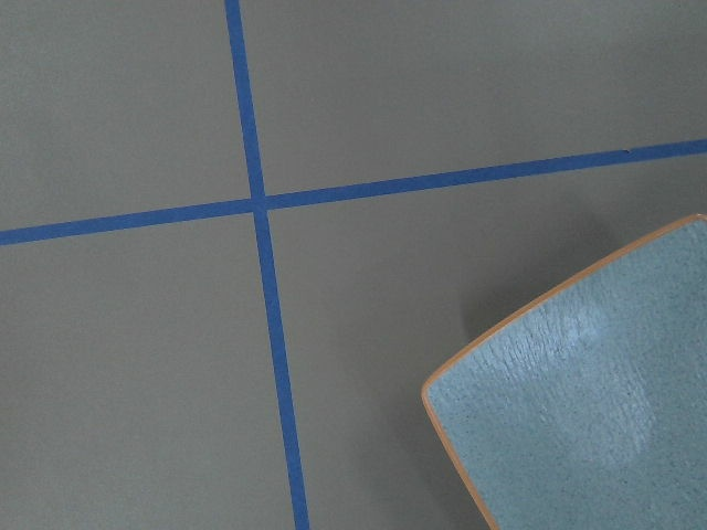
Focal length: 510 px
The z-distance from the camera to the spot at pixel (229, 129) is 362 mm.
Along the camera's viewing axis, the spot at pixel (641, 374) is 315 mm out.
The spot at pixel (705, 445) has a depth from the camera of 309 mm.
